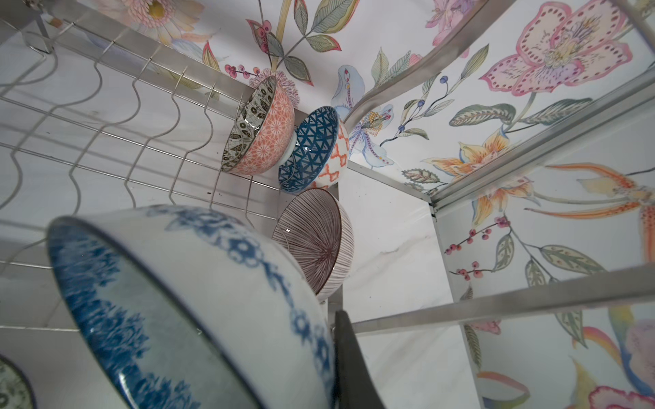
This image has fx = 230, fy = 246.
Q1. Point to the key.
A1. I don't see any key in this image.

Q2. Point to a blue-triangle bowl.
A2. <311, 149>

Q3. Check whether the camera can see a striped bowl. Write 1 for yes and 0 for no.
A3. 1

